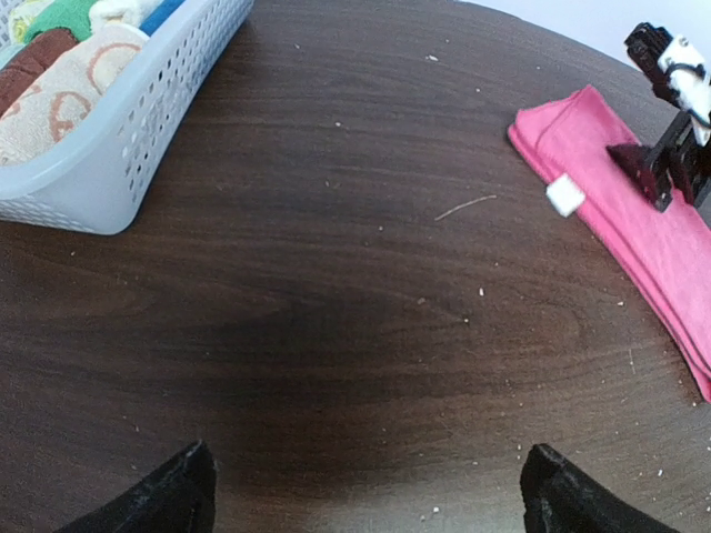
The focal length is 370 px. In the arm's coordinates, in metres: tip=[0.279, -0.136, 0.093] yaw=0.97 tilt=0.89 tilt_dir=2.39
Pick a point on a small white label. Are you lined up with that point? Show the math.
Small white label: pixel (563, 193)
Spot straight below the gripper: (337, 460)
Gap right in the image ≈ 0.166 m
Gap up in the image ≈ 0.178 m
Image right, in the arm's axes = (cos(yaw), sin(yaw)) = (cos(0.97), sin(0.97)) = (0.565, 0.825)
Image up, in the arm's axes = (-sin(yaw), cos(yaw)) = (-0.825, 0.565)
Move = gap right × image right + gap up × image up = 0.166 × (0.565, 0.825) + 0.178 × (-0.825, 0.565) = (-0.053, 0.238) m
Goal = tip + move = (0.279, -0.136) + (-0.053, 0.238) = (0.226, 0.102) m
Distance to move = √((-0.053)² + 0.238²) = 0.244 m
Lined up (within 0.02 m)? 0.244 ≥ 0.02, so no
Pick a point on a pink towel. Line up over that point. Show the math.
Pink towel: pixel (662, 249)
Spot straight below the gripper: (337, 460)
Gap right in the image ≈ 0.263 m
Gap up in the image ≈ 0.137 m
Image right, in the arm's axes = (cos(yaw), sin(yaw)) = (cos(0.97), sin(0.97)) = (0.565, 0.825)
Image up, in the arm's axes = (-sin(yaw), cos(yaw)) = (-0.825, 0.565)
Move = gap right × image right + gap up × image up = 0.263 × (0.565, 0.825) + 0.137 × (-0.825, 0.565) = (0.036, 0.294) m
Goal = tip + move = (0.279, -0.136) + (0.036, 0.294) = (0.315, 0.158) m
Distance to move = √(0.036² + 0.294²) = 0.296 m
Lined up already (within 0.02 m)? 0.296 ≥ 0.02, so no
